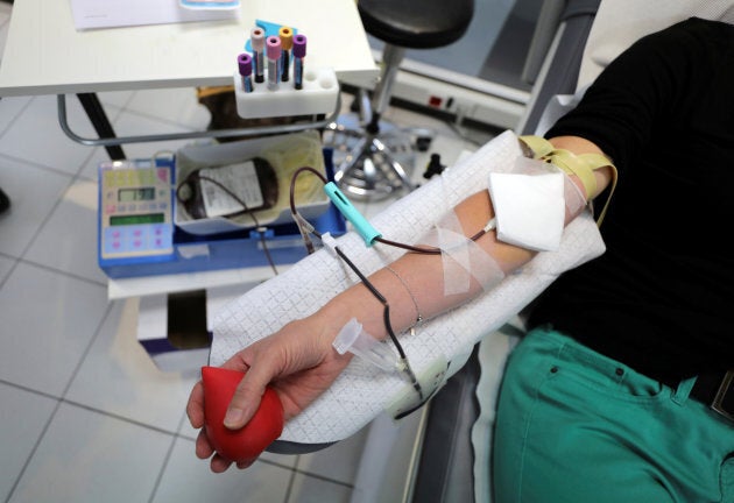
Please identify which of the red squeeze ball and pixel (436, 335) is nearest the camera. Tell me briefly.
Pretty sure it's the red squeeze ball.
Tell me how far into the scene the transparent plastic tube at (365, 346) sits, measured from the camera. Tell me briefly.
22in, roughly.
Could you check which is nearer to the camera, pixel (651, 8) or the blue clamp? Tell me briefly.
Closer: the blue clamp
